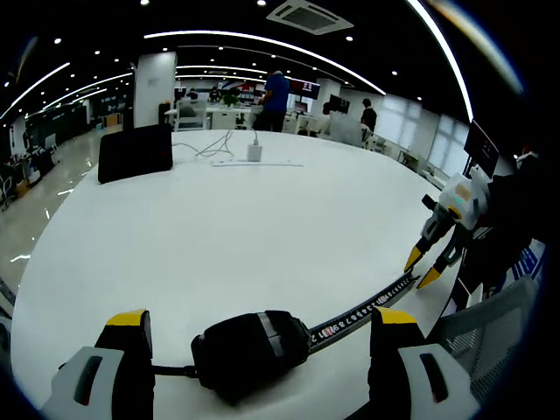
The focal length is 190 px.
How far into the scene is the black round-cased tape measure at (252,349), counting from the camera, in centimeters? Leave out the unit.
8.5
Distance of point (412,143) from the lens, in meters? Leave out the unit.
3.699
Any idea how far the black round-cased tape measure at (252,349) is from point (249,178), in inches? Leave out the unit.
16.1
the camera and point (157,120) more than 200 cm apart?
Yes.
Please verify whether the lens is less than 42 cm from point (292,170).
No.
